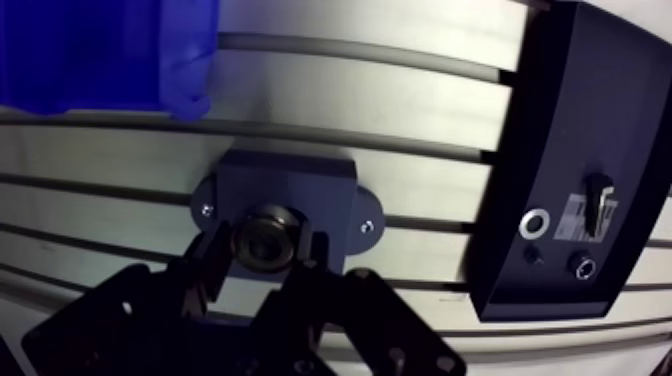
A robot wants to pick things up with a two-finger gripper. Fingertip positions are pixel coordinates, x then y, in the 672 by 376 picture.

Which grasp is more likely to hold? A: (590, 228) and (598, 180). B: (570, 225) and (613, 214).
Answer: B

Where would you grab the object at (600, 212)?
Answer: [[576, 211], [611, 201]]

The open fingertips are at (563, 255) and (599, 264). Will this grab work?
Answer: Yes

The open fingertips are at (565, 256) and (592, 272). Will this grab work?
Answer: Yes

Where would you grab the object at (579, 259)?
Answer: [[560, 261], [598, 264]]

